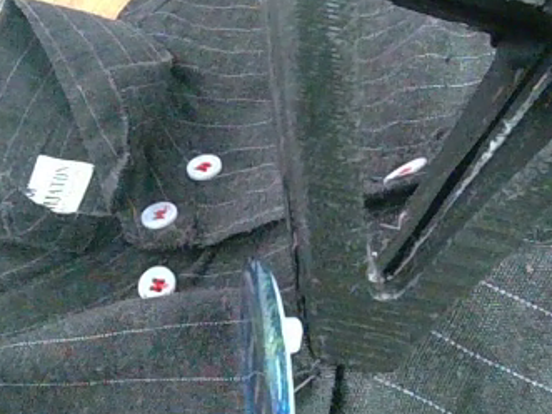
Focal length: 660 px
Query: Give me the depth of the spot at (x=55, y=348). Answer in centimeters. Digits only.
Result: 17.3
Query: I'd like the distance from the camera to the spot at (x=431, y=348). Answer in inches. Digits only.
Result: 5.9
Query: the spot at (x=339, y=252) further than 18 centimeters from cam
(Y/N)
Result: N
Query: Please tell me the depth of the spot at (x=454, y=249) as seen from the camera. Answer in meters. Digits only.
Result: 0.100
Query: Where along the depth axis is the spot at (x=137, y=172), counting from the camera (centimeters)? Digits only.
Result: 21.6
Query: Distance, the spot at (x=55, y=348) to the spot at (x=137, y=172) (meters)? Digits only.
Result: 0.067
